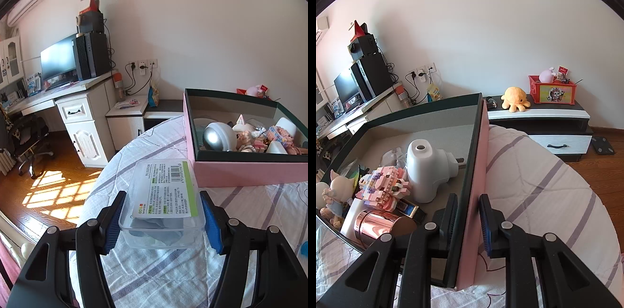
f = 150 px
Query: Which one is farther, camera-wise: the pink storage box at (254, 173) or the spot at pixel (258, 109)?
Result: The spot at pixel (258, 109).
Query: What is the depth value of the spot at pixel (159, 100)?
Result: 50.0 inches.
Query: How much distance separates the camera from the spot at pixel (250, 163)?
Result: 5.6 inches.
